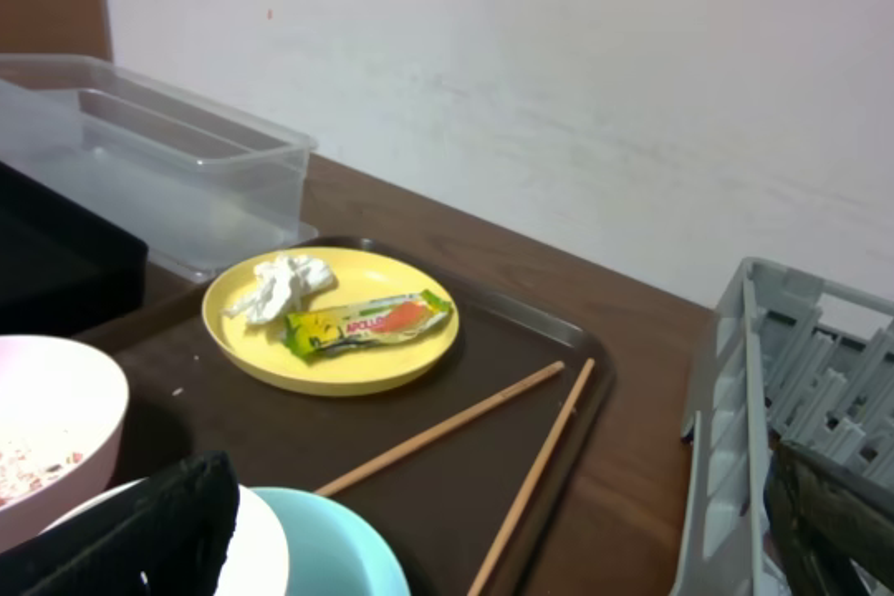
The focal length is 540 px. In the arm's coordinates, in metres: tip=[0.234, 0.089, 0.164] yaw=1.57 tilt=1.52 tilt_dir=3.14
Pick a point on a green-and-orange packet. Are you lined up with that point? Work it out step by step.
Green-and-orange packet: pixel (383, 322)
Going straight down, the gripper lands: below the picture
Error right in the picture ≈ -0.060 m
Error up in the picture ≈ 0.295 m
Picture right, in the arm's axes = (cos(yaw), sin(yaw)) = (cos(1.57), sin(1.57)) = (0.001, 1.000)
Picture up, in the arm's axes = (-sin(yaw), cos(yaw)) = (-1.000, 0.001)
Move = error right * picture right + error up * picture up = -0.060 * (0.001, 1.000) + 0.295 * (-1.000, 0.001) = (-0.295, -0.060) m
Target = tip + move = (0.234, 0.089) + (-0.295, -0.060) = (-0.061, 0.029) m
Length of the move = sqrt((-0.295)^2 + (-0.060)^2) = 0.301 m
Lined up (within 0.02 m)? 0.301 >= 0.02, so no
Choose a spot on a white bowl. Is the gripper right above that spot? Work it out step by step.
White bowl: pixel (43, 383)
Going straight down, the gripper lands: below the picture
Error right in the picture ≈ -0.207 m
Error up in the picture ≈ 0.148 m
Picture right, in the arm's axes = (cos(yaw), sin(yaw)) = (cos(1.57), sin(1.57)) = (0.001, 1.000)
Picture up, in the arm's axes = (-sin(yaw), cos(yaw)) = (-1.000, 0.001)
Move = error right * picture right + error up * picture up = -0.207 * (0.001, 1.000) + 0.148 * (-1.000, 0.001) = (-0.148, -0.207) m
Target = tip + move = (0.234, 0.089) + (-0.148, -0.207) = (0.086, -0.118) m
Length of the move = sqrt((-0.148)^2 + (-0.207)^2) = 0.254 m
Lined up (within 0.02 m)? 0.254 >= 0.02, so no
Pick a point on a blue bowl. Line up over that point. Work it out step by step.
Blue bowl: pixel (341, 560)
Going straight down, the gripper lands: below the picture
Error right in the picture ≈ -0.038 m
Error up in the picture ≈ 0.074 m
Picture right, in the arm's axes = (cos(yaw), sin(yaw)) = (cos(1.57), sin(1.57)) = (0.001, 1.000)
Picture up, in the arm's axes = (-sin(yaw), cos(yaw)) = (-1.000, 0.001)
Move = error right * picture right + error up * picture up = -0.038 * (0.001, 1.000) + 0.074 * (-1.000, 0.001) = (-0.074, -0.038) m
Target = tip + move = (0.234, 0.089) + (-0.074, -0.038) = (0.160, 0.051) m
Length of the move = sqrt((-0.074)^2 + (-0.038)^2) = 0.083 m
Lined up to begin with (within 0.02 m)? 0.083 >= 0.02, so no
